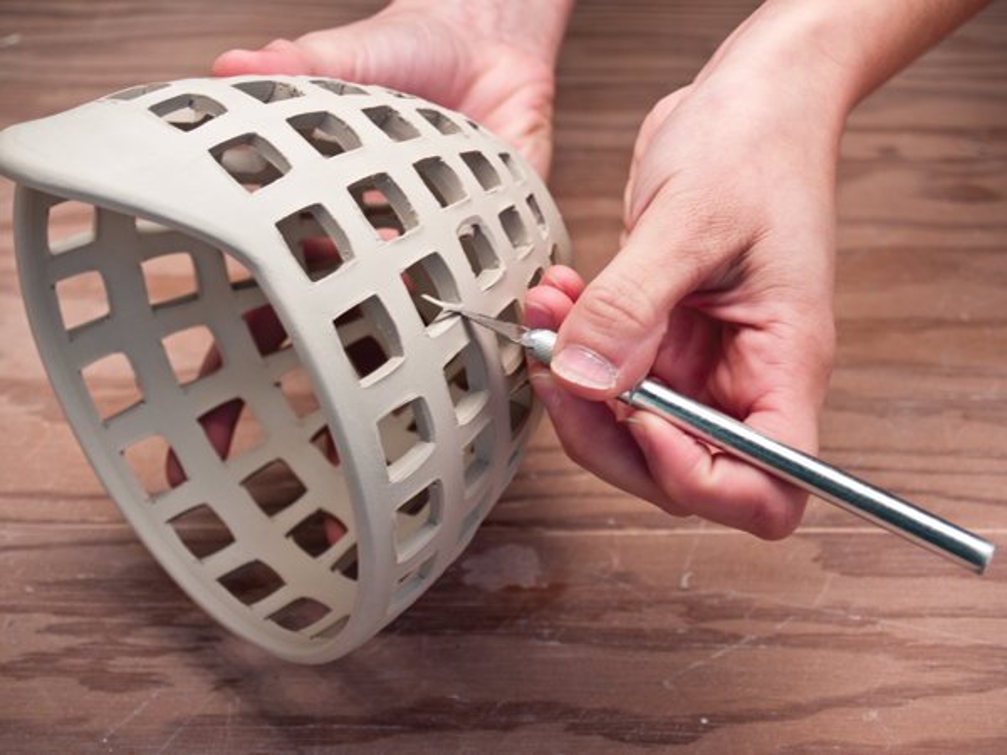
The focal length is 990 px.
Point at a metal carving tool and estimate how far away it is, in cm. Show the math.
Location: (771, 457)
Endpoints: (423, 296), (987, 557)
Apparent size = sqrt((987 - 423)^2 + (557 - 296)^2) = 621 px
True size ≈ 13.8 cm
Depth = focal length * true size / apparent size = 990 * 13.8 / 621 = 22.0 cm
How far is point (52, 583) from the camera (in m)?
0.288
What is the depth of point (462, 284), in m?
0.225
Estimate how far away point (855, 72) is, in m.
0.283
